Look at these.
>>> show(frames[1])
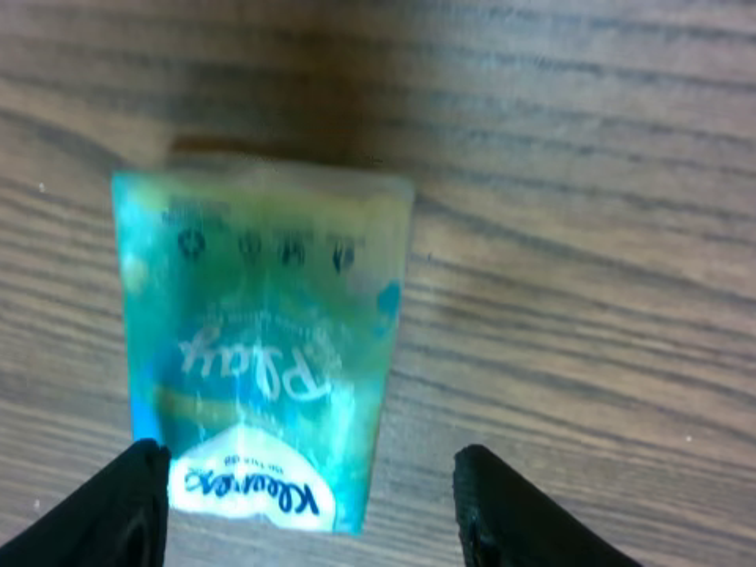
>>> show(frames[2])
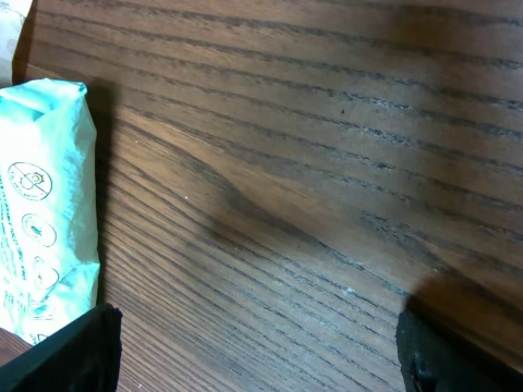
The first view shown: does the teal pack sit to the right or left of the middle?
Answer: Left.
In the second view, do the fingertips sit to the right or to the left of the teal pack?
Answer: Right.
